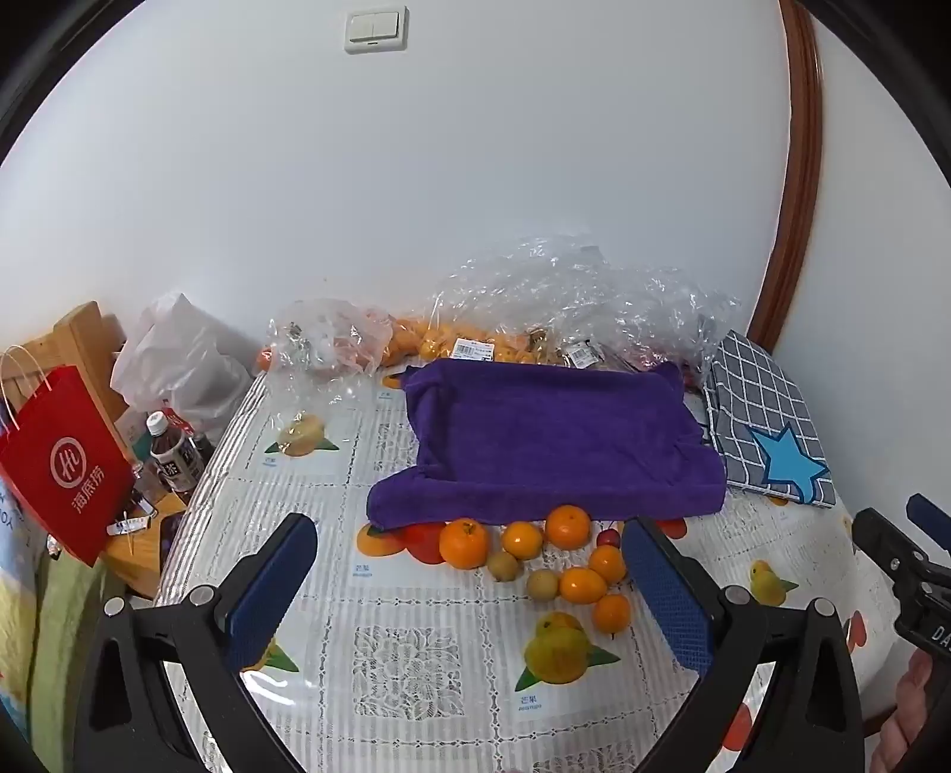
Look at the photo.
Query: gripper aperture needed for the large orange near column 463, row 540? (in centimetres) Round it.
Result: 4 centimetres
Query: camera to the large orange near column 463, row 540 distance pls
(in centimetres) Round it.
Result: 28 centimetres
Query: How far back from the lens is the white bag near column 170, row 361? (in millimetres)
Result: 410 millimetres
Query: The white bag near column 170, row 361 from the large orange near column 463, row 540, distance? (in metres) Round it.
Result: 0.50 metres
